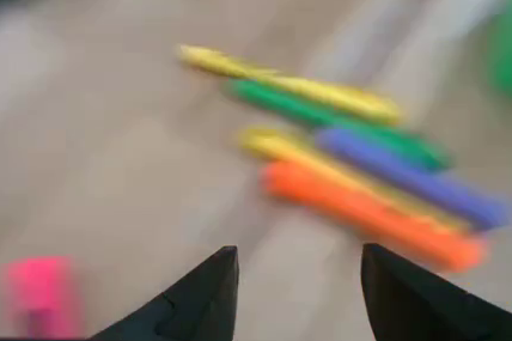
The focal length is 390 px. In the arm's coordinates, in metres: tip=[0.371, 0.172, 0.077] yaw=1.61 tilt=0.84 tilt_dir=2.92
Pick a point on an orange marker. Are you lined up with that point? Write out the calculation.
Orange marker: pixel (450, 249)
Going straight down, the gripper lands at: (233, 305)
Offset right in the image ≈ 0.114 m
Offset up in the image ≈ 0.033 m
Image right, in the arm's axes = (cos(yaw), sin(yaw)) = (cos(1.61), sin(1.61)) = (-0.039, 0.999)
Image up, in the arm's axes = (-sin(yaw), cos(yaw)) = (-0.999, -0.039)
Move = offset right · image right + offset up · image up = 0.114 · (-0.039, 0.999) + 0.033 · (-0.999, -0.039) = (-0.037, 0.113) m
Target = tip + move = (0.371, 0.172) + (-0.037, 0.113) = (0.334, 0.285) m
Length of the move = √((-0.037)² + 0.113²) = 0.119 m
Lined up (within 0.02 m)? 0.119 ≥ 0.02, so no
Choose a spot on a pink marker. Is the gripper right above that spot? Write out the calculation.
Pink marker: pixel (40, 280)
Going straight down, the gripper lands at: (233, 305)
Offset right in the image ≈ -0.082 m
Offset up in the image ≈ 0.005 m
Image right, in the arm's axes = (cos(yaw), sin(yaw)) = (cos(1.61), sin(1.61)) = (-0.039, 0.999)
Image up, in the arm's axes = (-sin(yaw), cos(yaw)) = (-0.999, -0.039)
Move = offset right · image right + offset up · image up = -0.082 · (-0.039, 0.999) + 0.005 · (-0.999, -0.039) = (-0.002, -0.082) m
Target = tip + move = (0.371, 0.172) + (-0.002, -0.082) = (0.369, 0.090) m
Length of the move = √((-0.002)² + (-0.082)²) = 0.082 m
Lined up (within 0.02 m)? 0.082 ≥ 0.02, so no
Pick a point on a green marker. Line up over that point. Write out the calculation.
Green marker: pixel (300, 109)
Going straight down, the gripper lands at: (233, 305)
Offset right in the image ≈ 0.033 m
Offset up in the image ≈ 0.110 m
Image right, in the arm's axes = (cos(yaw), sin(yaw)) = (cos(1.61), sin(1.61)) = (-0.039, 0.999)
Image up, in the arm's axes = (-sin(yaw), cos(yaw)) = (-0.999, -0.039)
Move = offset right · image right + offset up · image up = 0.033 · (-0.039, 0.999) + 0.110 · (-0.999, -0.039) = (-0.111, 0.029) m
Target = tip + move = (0.371, 0.172) + (-0.111, 0.029) = (0.260, 0.201) m
Length of the move = √((-0.111)² + 0.029²) = 0.115 m
Lined up to begin with (within 0.02 m)? 0.115 ≥ 0.02, so no
